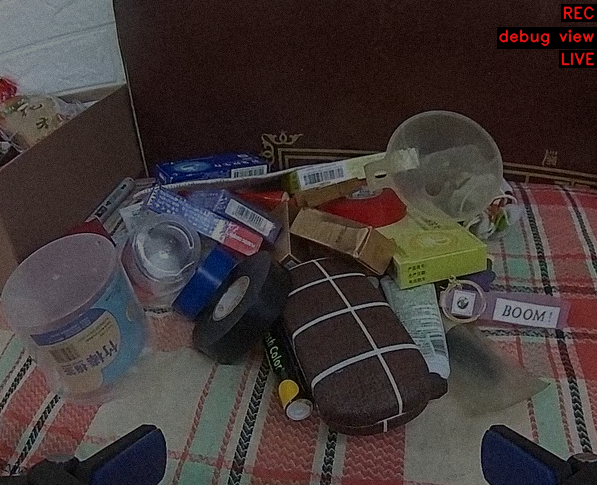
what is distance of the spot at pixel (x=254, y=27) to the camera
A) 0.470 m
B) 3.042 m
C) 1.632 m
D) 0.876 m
A) 0.470 m
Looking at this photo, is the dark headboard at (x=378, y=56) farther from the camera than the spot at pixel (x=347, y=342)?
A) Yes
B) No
A) Yes
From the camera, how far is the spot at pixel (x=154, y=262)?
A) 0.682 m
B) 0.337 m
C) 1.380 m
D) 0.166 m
B) 0.337 m
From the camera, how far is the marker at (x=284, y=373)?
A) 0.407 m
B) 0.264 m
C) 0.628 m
B) 0.264 m
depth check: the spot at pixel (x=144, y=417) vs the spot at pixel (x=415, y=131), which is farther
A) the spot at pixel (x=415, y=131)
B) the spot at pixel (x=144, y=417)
A) the spot at pixel (x=415, y=131)
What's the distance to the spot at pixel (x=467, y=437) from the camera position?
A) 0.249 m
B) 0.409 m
A) 0.249 m
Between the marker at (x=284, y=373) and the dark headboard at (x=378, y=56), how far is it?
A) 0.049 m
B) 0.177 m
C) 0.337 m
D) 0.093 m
C) 0.337 m
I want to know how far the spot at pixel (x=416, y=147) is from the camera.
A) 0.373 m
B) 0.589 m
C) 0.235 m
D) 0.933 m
A) 0.373 m
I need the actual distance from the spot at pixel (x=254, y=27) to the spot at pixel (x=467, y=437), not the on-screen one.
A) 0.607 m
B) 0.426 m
B) 0.426 m
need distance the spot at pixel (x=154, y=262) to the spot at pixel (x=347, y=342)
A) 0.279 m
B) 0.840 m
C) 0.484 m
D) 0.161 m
D) 0.161 m
